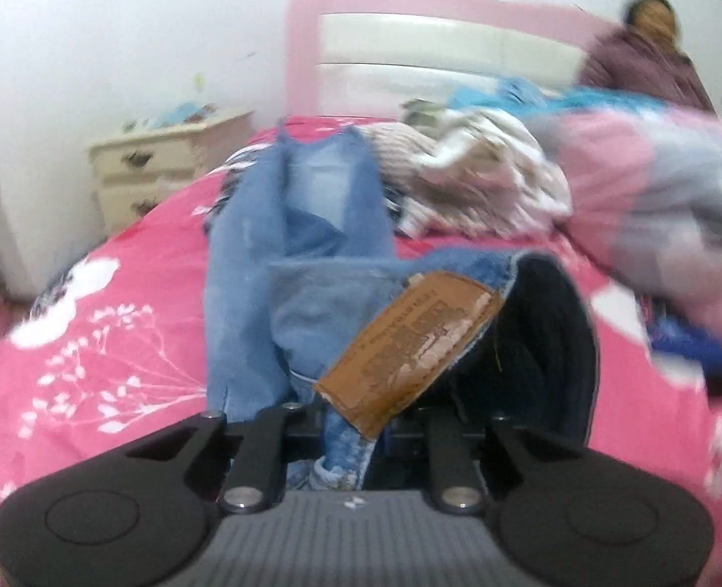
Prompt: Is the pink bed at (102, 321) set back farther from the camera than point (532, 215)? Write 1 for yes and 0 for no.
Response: 0

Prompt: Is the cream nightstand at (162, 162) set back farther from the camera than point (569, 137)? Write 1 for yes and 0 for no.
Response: 1

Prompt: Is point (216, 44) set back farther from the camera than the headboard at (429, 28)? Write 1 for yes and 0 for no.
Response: 1

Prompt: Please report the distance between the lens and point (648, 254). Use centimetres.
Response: 37.6 cm.

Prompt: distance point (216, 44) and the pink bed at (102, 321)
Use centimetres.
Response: 143.3 cm.

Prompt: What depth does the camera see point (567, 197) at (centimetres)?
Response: 50.0 cm.

